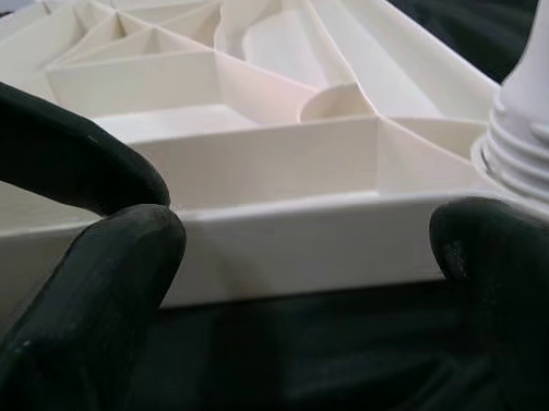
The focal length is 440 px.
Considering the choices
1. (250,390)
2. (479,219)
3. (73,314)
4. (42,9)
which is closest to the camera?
(73,314)

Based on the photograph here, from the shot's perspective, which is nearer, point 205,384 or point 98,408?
point 98,408

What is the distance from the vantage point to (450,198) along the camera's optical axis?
0.379 feet

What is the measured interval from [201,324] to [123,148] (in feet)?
0.200

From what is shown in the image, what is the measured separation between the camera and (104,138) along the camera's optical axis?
0.117 metres

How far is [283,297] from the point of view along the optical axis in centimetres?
14.6

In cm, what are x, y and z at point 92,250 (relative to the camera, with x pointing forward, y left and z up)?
(6.9, 2.9, -0.7)

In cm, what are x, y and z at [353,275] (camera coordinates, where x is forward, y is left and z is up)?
(14.0, -2.5, -2.2)

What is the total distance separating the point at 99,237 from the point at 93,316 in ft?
0.054

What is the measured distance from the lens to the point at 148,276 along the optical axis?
0.268 feet

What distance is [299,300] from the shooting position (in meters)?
0.145

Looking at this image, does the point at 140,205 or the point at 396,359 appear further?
the point at 396,359

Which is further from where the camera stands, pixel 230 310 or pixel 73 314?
pixel 230 310

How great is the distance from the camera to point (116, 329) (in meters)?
0.067

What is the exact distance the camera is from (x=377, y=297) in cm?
14.4

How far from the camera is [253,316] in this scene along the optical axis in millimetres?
144

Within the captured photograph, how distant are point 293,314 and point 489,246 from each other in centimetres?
7.6

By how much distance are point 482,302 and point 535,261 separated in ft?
0.056

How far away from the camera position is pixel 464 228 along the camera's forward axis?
88mm

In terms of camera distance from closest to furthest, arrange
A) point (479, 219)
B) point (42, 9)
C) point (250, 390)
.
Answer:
point (479, 219)
point (250, 390)
point (42, 9)

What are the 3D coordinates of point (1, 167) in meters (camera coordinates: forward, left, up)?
(0.119, 0.074, 0.010)

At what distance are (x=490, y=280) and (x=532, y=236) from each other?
0.012 meters

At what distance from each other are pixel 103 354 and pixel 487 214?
0.070 metres
